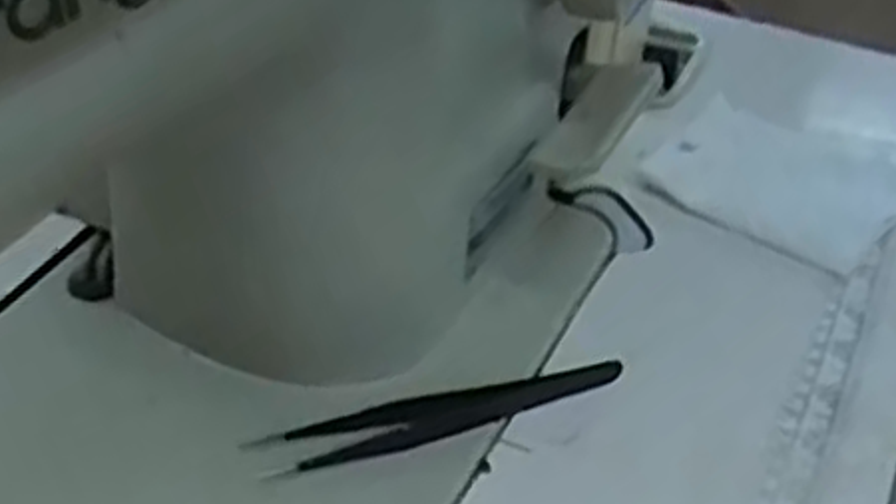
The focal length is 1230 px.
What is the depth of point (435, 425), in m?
0.396
